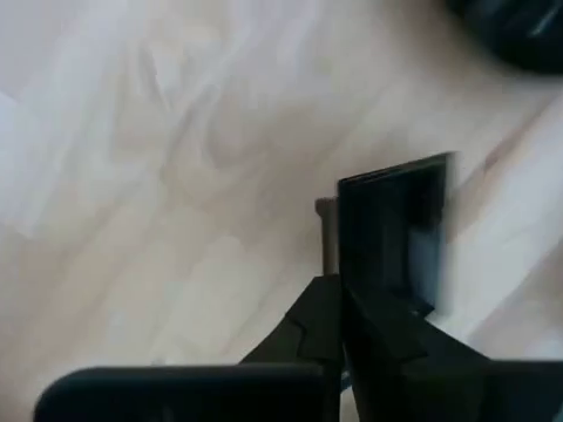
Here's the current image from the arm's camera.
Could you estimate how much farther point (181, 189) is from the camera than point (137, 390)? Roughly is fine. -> 4 inches
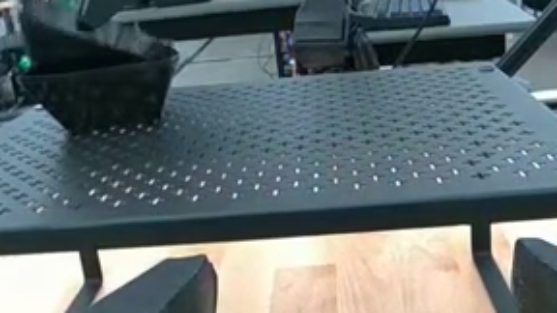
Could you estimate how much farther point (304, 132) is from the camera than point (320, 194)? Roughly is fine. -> 3 inches
